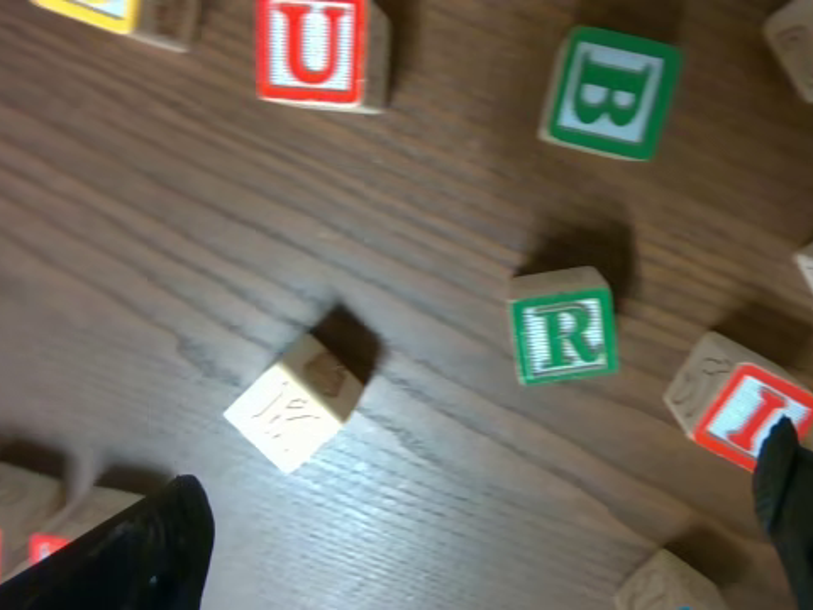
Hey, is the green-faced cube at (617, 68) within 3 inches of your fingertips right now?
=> nope
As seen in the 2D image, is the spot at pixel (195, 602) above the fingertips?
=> nope
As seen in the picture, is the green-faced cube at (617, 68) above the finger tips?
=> yep
